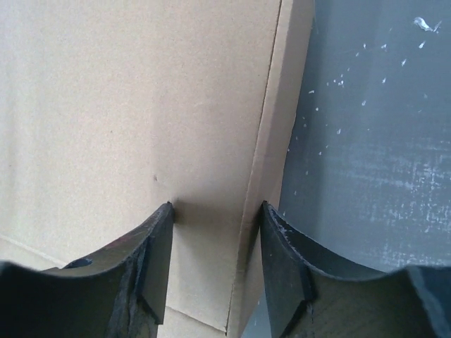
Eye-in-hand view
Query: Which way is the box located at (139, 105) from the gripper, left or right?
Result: left
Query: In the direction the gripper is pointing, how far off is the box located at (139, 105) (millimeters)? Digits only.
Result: 43
